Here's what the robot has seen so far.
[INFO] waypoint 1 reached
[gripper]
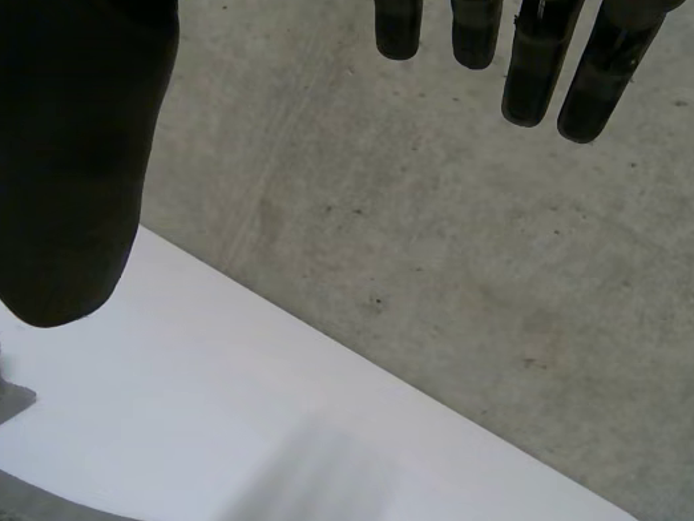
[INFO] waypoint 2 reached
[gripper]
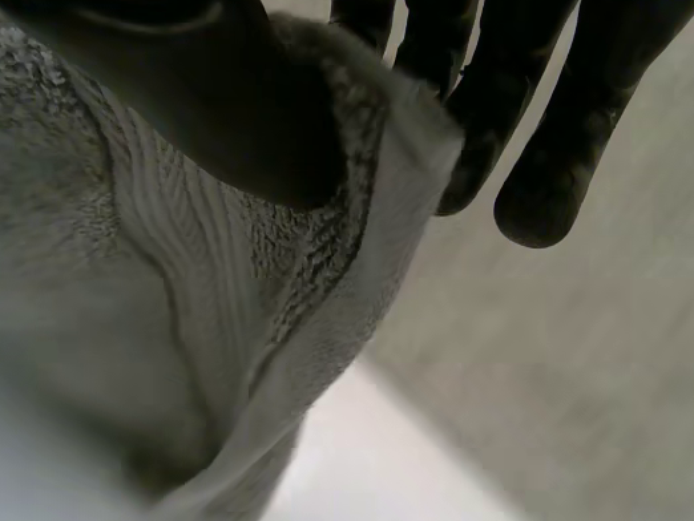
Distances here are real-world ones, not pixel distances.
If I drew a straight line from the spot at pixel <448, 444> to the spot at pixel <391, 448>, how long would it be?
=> ~9.2 cm
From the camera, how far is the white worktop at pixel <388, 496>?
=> ~57.4 cm
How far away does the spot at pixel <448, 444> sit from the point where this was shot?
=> ~68.5 cm
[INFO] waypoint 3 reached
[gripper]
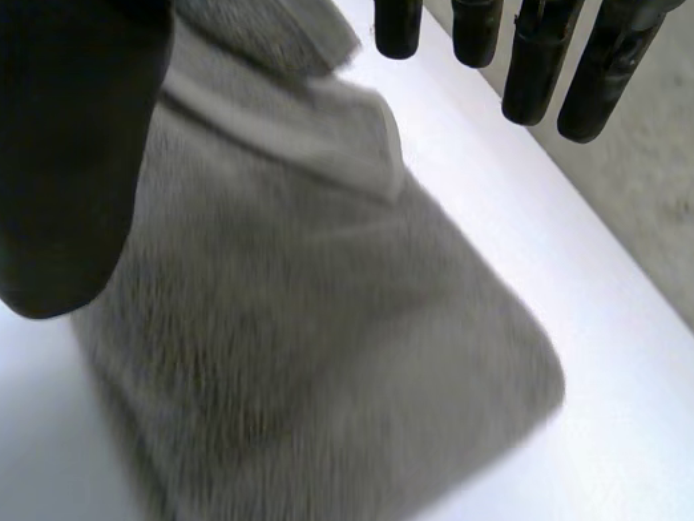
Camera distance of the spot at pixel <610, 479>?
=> ~36.8 cm
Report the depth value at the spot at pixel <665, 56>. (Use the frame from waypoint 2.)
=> ~55.3 cm
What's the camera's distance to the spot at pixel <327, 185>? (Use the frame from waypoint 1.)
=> ~67.2 cm
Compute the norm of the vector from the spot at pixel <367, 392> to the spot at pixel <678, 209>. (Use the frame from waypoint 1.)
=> ~41.2 cm
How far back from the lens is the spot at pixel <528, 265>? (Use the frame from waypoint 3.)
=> ~46.4 cm
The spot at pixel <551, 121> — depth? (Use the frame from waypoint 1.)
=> ~58.2 cm
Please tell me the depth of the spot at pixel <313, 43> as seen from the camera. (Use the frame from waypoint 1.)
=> ~64.3 cm
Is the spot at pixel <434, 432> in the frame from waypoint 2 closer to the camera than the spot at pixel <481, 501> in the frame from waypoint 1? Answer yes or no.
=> no
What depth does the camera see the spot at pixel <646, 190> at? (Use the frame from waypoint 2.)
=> ~56.8 cm
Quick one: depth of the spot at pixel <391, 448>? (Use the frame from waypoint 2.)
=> ~64.0 cm
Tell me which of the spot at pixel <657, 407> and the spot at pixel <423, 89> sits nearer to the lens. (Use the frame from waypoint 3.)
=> the spot at pixel <657, 407>
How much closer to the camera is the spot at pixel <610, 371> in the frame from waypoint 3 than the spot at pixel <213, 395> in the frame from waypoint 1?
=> 9.1 cm
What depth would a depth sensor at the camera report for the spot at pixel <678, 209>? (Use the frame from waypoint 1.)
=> ~56.2 cm
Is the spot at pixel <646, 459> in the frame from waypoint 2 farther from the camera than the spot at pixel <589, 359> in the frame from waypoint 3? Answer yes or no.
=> yes
